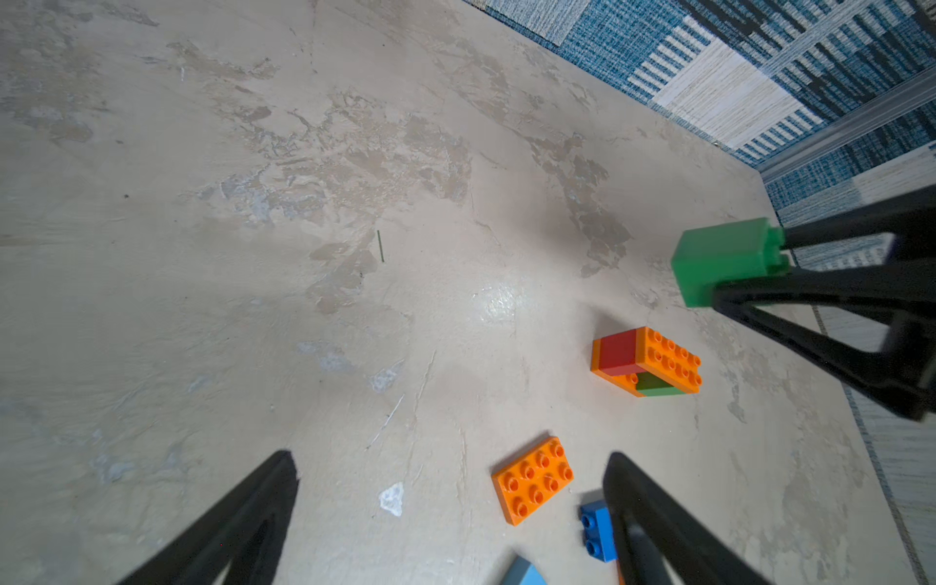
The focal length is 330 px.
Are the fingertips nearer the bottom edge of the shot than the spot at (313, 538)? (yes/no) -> no
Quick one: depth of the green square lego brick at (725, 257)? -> about 174 mm
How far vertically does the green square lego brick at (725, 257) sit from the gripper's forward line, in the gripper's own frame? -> 21 mm up
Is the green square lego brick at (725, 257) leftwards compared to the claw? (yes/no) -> no
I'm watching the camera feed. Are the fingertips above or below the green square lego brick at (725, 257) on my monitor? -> below
